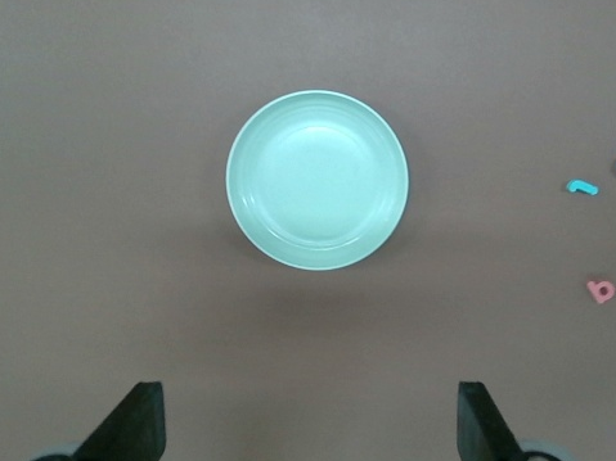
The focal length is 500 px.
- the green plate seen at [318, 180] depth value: 56 cm
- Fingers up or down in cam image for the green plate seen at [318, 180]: up
